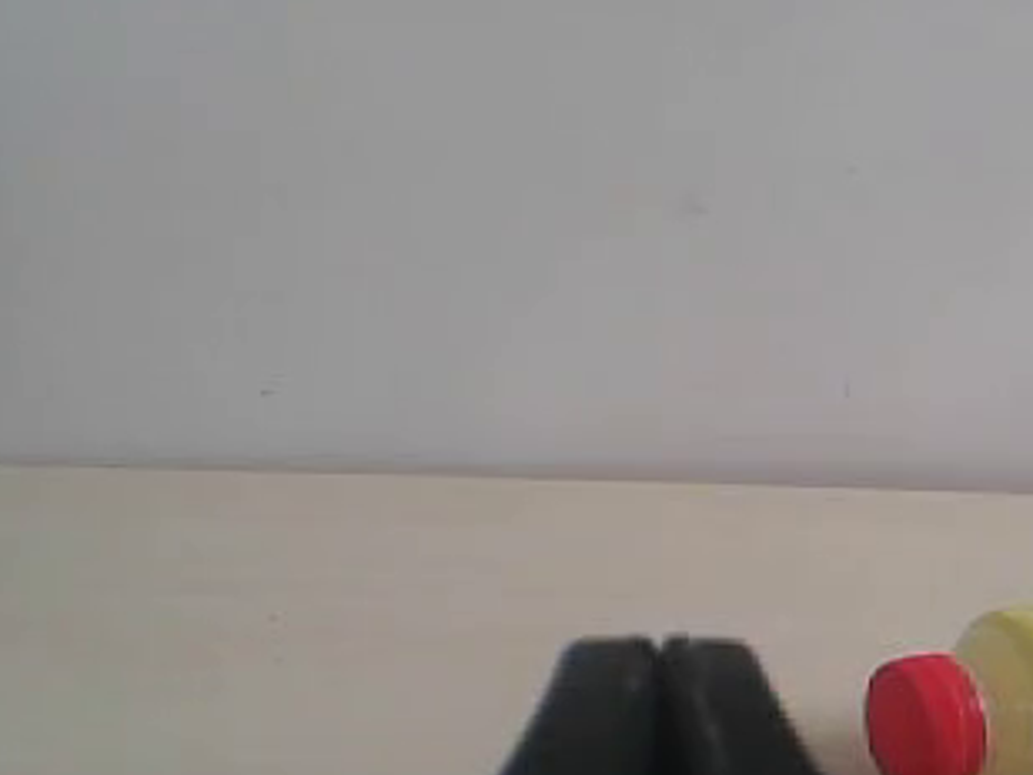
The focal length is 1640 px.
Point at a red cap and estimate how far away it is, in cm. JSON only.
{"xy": [924, 723], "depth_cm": 49.1}
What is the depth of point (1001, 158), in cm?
70.9
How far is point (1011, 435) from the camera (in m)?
0.758
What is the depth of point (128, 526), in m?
0.640
